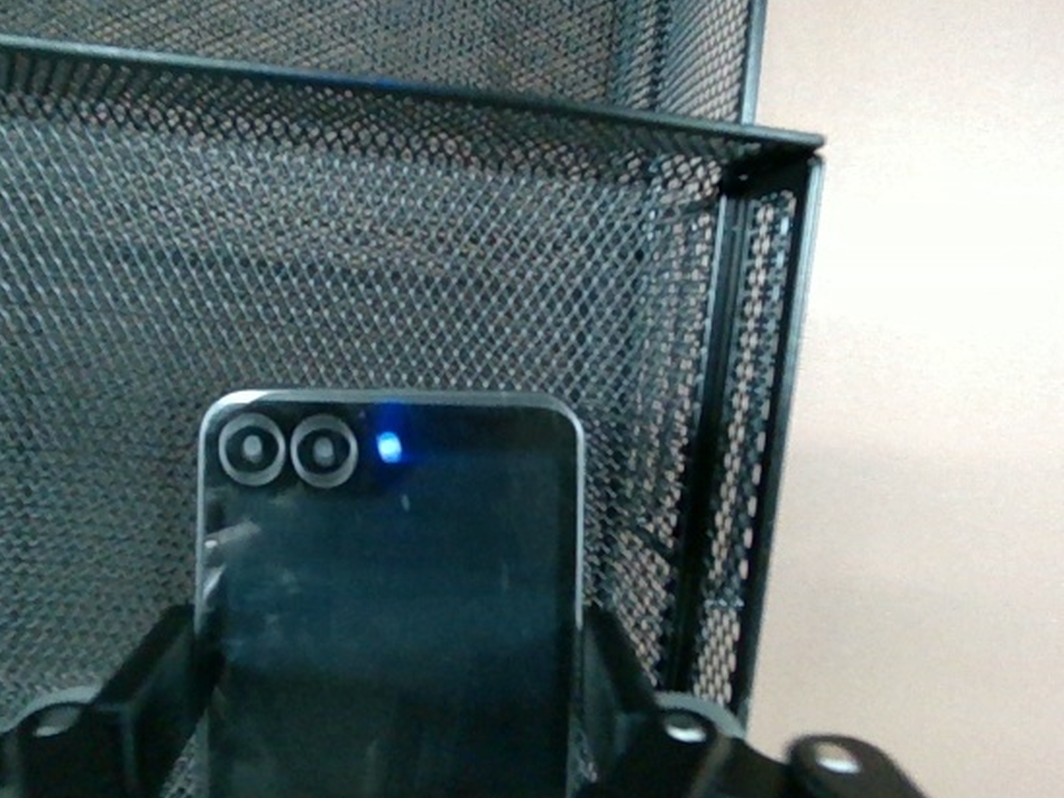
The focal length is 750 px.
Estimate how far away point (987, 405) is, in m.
0.29
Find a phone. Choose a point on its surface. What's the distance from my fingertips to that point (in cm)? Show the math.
Where the fingertips would meet: at (399, 638), depth: about 16.4 cm
Phone: at (390, 593), depth: about 14.1 cm
Forward = object depth - fingertip depth = 14.1 - 16.4 = -2.3 cm
Right of the fingertips: about 0.0 cm
Down from the fingertips: about -1.7 cm
Total distance = sqrt(forward^2 + right^2 + down^2) = sqrt((-2.3)^2 + 0.0^2 + (-1.7)^2) = 2.9 cm
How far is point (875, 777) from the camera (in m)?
0.10
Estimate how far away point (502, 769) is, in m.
0.14
